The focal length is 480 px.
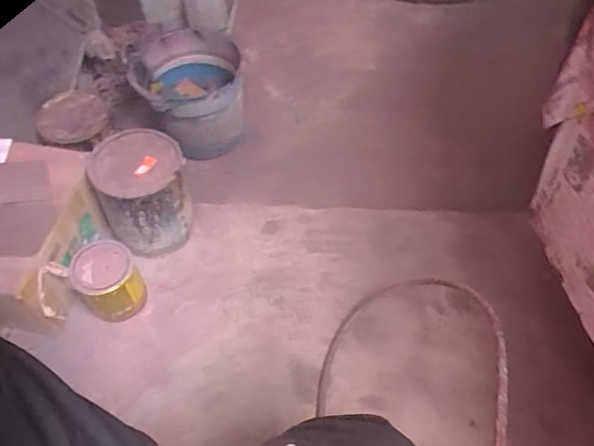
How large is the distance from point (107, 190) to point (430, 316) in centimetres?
62.2

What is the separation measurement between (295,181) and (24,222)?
24.79 inches

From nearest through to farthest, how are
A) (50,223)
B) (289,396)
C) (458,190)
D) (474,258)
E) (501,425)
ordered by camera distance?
(501,425), (50,223), (289,396), (474,258), (458,190)

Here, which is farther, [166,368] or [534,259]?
[534,259]

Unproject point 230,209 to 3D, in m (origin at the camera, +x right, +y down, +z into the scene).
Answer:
(-0.140, -0.030, 1.020)

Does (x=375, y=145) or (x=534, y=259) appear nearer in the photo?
(x=534, y=259)

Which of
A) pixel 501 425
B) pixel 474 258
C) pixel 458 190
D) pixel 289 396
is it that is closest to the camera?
pixel 501 425

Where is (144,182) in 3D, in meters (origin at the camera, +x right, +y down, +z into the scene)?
(-0.251, -0.067, 0.795)

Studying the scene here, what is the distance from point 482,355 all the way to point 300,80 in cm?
81.5

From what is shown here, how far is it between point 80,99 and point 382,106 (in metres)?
0.790

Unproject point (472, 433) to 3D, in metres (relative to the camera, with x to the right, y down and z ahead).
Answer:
(0.302, 0.362, 0.828)

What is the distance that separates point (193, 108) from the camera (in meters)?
1.017

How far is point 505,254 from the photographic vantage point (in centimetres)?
98.7

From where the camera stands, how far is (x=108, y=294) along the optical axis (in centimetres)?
77.0

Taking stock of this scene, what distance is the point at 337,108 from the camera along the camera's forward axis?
1.288m

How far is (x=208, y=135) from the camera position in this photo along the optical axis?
1.097m

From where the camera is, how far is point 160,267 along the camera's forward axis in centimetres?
92.0

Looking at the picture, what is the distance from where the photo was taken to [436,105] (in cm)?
139.1

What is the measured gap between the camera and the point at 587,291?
2.852ft

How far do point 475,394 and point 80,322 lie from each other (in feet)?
2.314

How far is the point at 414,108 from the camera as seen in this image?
54.89 inches

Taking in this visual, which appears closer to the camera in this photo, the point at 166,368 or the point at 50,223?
the point at 50,223

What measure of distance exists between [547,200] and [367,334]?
0.466m
